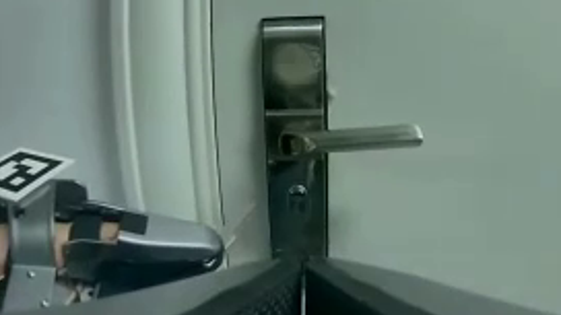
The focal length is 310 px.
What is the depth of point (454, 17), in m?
0.322
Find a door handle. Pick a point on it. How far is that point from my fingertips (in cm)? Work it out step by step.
Where the fingertips would meet: pixel (290, 260), depth ≈ 10.7 cm
Door handle: pixel (298, 138), depth ≈ 31.7 cm
Ahead = object depth − fingertip depth = 31.7 − 10.7 = 21.0 cm
Right of the fingertips ≈ -0.5 cm
Down from the fingertips ≈ -2.8 cm
Distance = √(ahead² + right² + down²) = √(21.0² + (-0.5)² + (-2.8)²) = 21.2 cm
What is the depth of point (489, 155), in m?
0.335
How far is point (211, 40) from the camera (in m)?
0.340
